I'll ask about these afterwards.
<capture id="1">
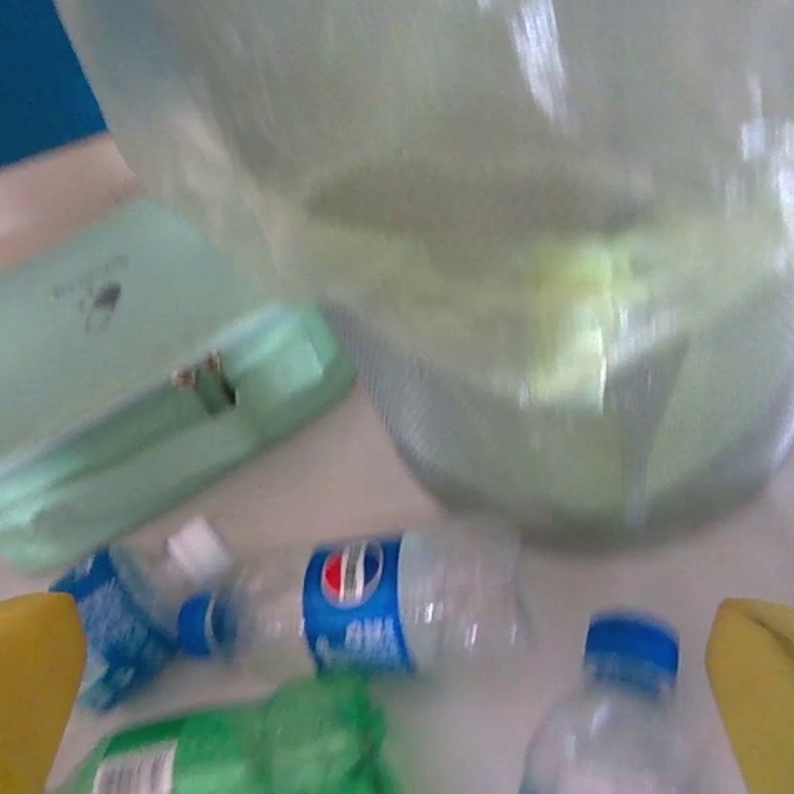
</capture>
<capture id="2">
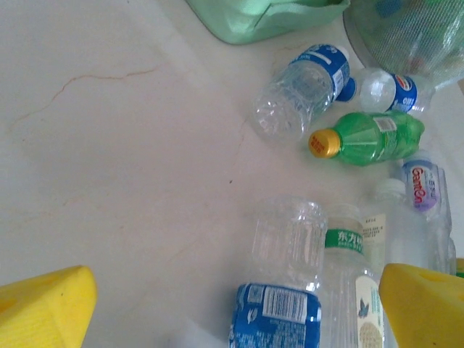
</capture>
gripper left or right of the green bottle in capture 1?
right
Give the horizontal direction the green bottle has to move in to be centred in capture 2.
left
